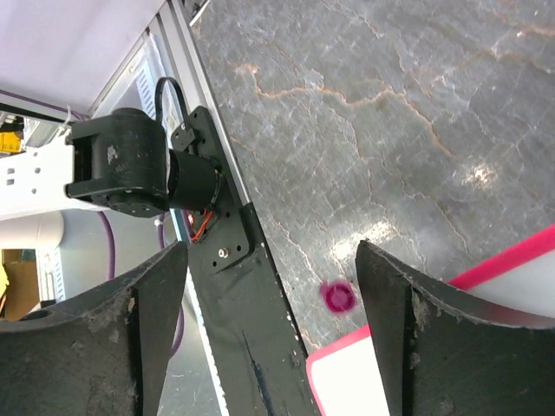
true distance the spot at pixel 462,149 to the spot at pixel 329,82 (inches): 5.3
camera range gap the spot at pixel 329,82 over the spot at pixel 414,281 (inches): 8.6
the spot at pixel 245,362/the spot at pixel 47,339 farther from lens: spot at pixel 245,362
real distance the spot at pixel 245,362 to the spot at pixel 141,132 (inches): 9.6
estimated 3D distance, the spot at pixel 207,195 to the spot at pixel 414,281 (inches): 11.5
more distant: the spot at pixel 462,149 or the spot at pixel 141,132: spot at pixel 141,132
